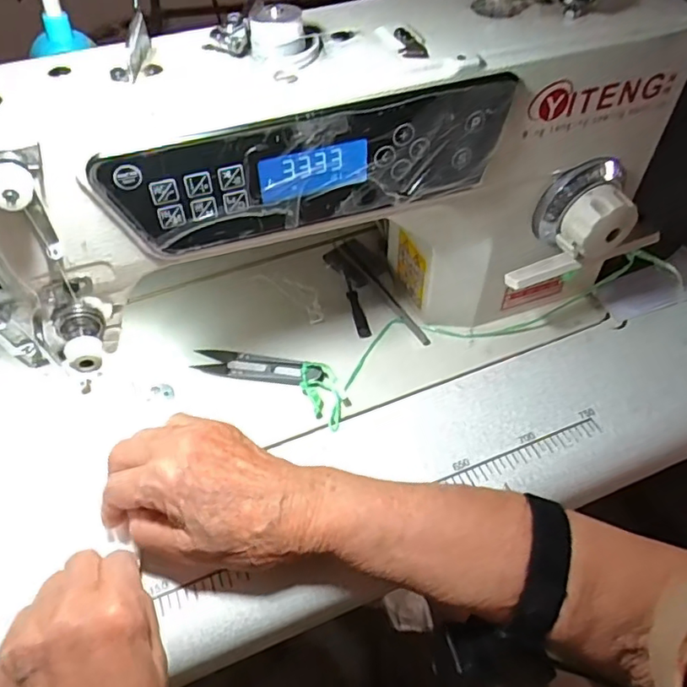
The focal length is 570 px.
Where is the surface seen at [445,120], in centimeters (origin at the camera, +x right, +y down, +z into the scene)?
(5.1, -11.3, 28.7)

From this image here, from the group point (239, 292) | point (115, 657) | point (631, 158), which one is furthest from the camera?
point (239, 292)

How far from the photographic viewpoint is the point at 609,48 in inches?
11.53

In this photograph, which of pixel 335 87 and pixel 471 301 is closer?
pixel 335 87

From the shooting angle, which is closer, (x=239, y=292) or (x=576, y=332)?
(x=576, y=332)

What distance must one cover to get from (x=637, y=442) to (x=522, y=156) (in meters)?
0.204

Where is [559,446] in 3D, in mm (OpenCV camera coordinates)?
(142, 68, 374)

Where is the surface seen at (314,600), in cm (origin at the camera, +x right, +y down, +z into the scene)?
(-1.7, 14.9, 33.1)

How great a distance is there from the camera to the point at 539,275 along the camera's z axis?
0.375 meters

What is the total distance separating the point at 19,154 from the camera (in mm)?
233

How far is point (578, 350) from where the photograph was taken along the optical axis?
0.418 metres

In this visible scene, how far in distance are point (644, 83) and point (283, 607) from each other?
359 millimetres

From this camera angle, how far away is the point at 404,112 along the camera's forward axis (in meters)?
0.276

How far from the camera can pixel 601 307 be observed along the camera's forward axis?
44.2 cm

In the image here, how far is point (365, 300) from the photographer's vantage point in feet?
1.505

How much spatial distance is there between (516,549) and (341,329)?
0.206 meters

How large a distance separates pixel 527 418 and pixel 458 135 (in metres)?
0.194

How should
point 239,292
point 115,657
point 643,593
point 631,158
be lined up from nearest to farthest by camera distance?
point 115,657 < point 643,593 < point 631,158 < point 239,292

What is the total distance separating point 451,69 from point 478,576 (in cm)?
25.8

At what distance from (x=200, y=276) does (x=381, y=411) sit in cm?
20.0

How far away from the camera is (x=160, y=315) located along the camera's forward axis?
1.499 ft

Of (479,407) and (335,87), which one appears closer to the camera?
(335,87)

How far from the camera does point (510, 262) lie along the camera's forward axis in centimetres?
39.1
